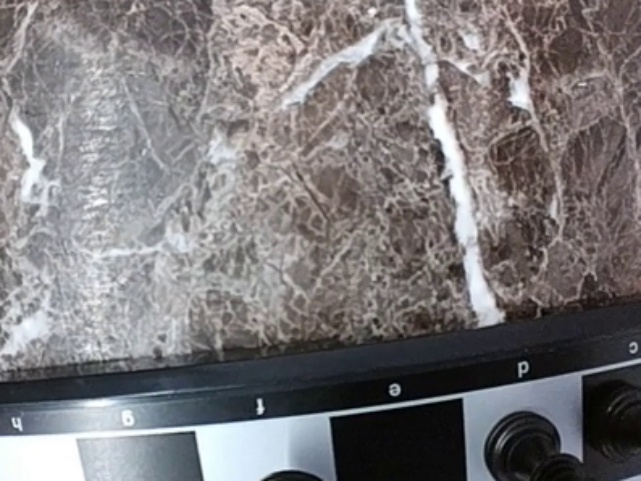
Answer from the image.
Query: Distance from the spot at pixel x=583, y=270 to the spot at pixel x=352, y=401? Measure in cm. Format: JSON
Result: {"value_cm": 7.4}
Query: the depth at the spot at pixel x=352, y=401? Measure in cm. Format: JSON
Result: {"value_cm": 12.3}
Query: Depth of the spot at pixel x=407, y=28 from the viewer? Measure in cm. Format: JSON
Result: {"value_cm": 14.2}
